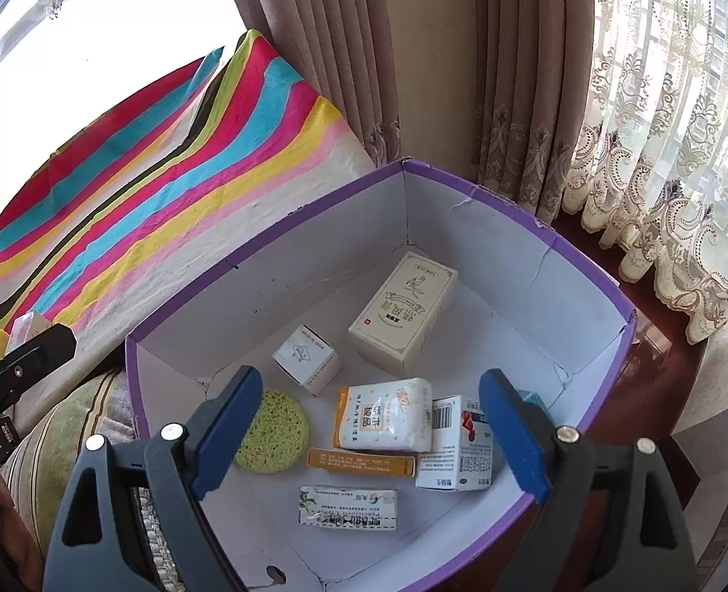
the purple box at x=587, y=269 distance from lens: 18 cm.
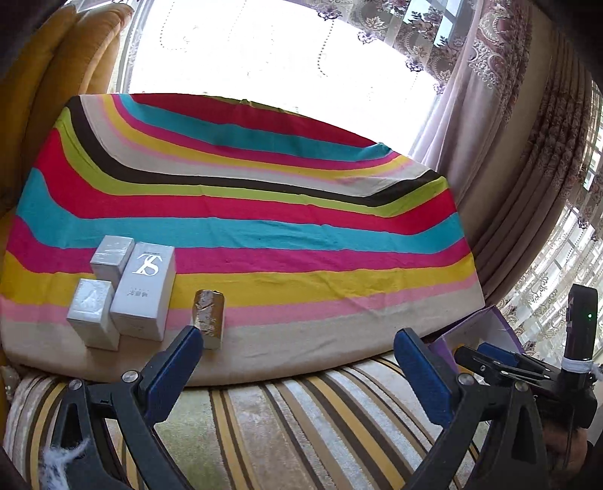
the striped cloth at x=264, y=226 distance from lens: 33 cm.
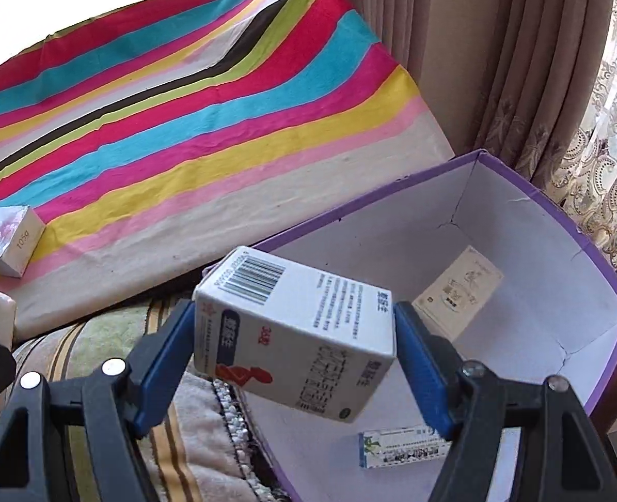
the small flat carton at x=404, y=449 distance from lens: 21 cm.
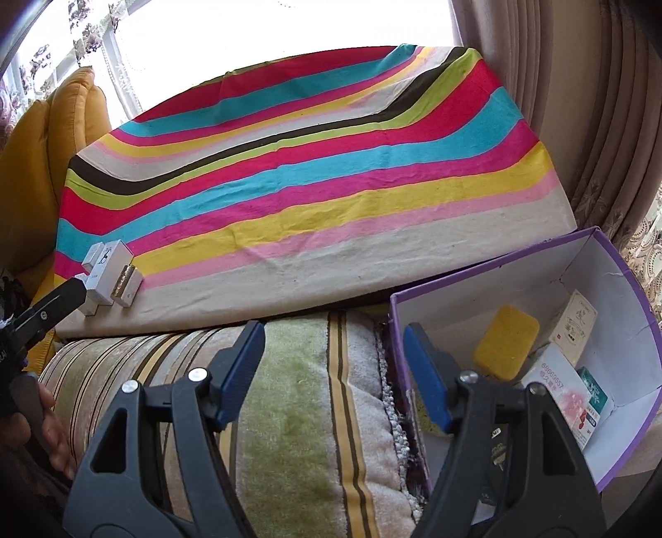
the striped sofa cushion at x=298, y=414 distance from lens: 12 cm.
